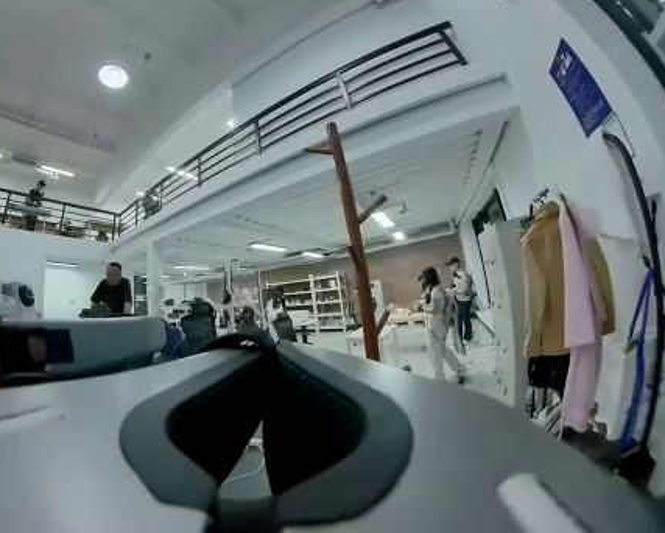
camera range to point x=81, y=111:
2.71 m
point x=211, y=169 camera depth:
3.24 m
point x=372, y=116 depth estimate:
1.90 m
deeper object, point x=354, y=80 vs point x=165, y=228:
point x=165, y=228
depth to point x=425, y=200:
4.51 m
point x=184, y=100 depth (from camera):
3.37 m
